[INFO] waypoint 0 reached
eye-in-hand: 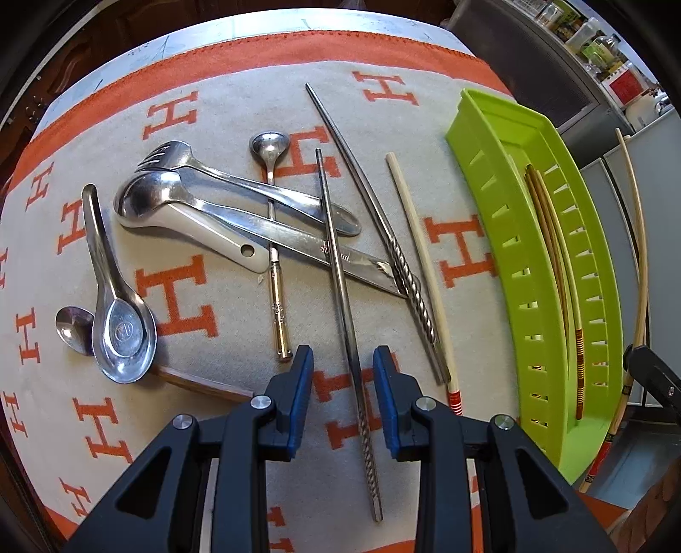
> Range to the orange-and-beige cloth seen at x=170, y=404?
109 millimeters.
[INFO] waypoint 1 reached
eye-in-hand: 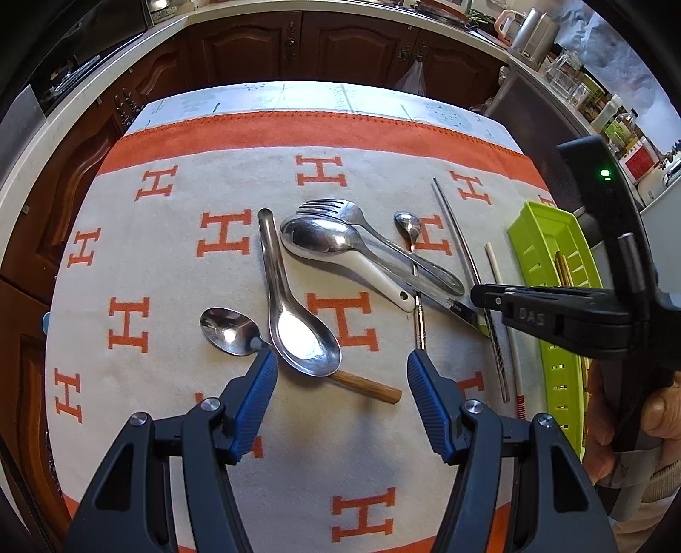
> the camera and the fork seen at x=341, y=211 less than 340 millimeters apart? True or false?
True.
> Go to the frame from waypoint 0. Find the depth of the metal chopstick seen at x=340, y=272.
130 millimeters.
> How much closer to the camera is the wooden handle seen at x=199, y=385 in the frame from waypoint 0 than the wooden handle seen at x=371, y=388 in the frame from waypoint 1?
52 millimeters.
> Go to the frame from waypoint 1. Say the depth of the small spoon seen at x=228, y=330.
164 millimeters.
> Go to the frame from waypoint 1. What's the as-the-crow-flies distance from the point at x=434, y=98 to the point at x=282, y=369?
1018 millimeters.
